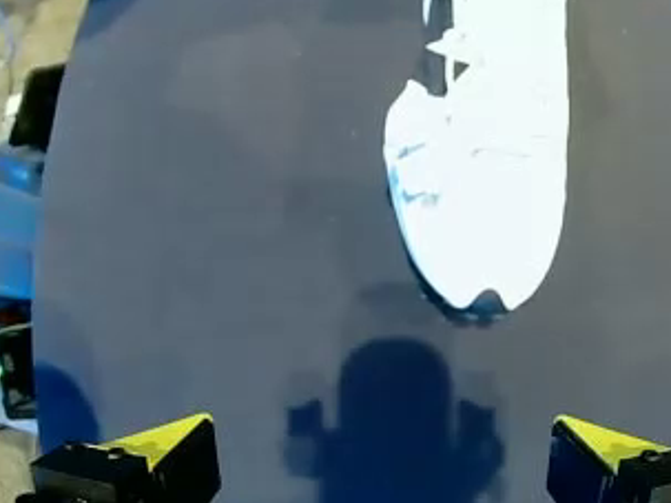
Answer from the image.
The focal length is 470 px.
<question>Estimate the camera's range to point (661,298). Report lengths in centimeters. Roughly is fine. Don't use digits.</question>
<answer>Twenty-six centimetres</answer>
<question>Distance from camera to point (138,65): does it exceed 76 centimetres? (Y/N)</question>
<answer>N</answer>
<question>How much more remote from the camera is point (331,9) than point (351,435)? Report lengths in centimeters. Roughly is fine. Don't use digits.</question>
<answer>Five centimetres</answer>
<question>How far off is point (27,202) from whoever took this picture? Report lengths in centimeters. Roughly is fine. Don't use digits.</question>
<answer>Sixty-three centimetres</answer>
